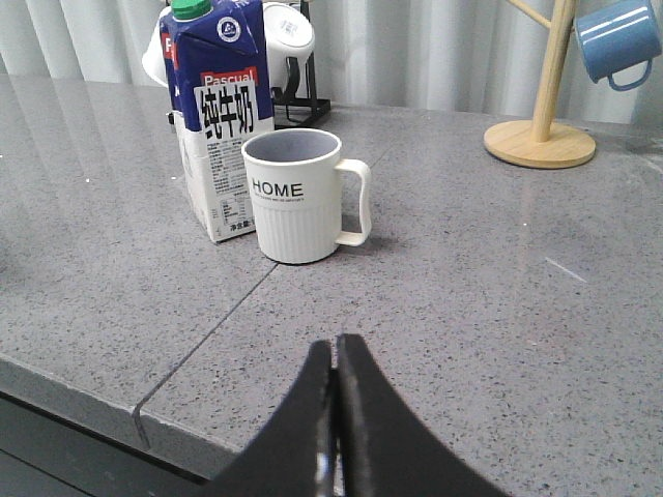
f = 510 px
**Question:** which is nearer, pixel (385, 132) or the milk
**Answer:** milk

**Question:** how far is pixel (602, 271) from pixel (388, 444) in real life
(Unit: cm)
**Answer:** 40.2

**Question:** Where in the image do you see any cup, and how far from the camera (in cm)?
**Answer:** (297, 195), 40.4 cm

